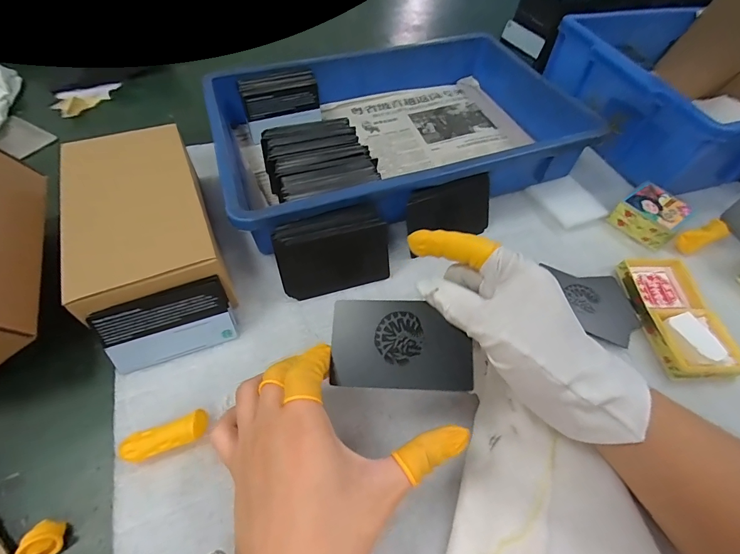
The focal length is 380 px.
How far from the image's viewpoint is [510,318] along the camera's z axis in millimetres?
204

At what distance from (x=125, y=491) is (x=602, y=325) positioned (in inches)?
14.54

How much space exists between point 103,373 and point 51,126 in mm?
346

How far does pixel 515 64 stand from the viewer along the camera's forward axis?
0.46 m

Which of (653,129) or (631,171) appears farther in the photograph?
(631,171)

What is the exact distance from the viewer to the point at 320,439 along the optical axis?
0.18 meters

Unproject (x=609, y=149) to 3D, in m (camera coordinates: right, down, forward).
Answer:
(0.283, -0.151, 0.447)

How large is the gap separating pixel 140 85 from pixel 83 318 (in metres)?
0.40

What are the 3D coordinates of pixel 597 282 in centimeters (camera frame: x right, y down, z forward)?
(20.8, 0.5, 34.5)

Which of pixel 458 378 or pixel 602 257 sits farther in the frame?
pixel 602 257

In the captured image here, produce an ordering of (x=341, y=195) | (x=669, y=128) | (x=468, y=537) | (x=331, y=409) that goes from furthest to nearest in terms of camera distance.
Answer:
1. (x=669, y=128)
2. (x=341, y=195)
3. (x=331, y=409)
4. (x=468, y=537)

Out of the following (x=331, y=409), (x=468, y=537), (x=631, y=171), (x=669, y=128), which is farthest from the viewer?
(x=631, y=171)

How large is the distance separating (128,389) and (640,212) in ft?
1.55

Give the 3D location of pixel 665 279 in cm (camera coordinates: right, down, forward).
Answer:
(27.0, 0.3, 34.6)

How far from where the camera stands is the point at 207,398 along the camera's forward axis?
0.926ft

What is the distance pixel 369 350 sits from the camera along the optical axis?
23.3 centimetres

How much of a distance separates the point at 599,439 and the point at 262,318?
9.72 inches

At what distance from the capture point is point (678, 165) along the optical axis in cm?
38.0

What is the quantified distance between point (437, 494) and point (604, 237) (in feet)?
0.98

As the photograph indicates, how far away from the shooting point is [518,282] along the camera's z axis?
21.1cm

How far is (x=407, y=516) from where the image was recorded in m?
0.23

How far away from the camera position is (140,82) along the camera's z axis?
515 millimetres
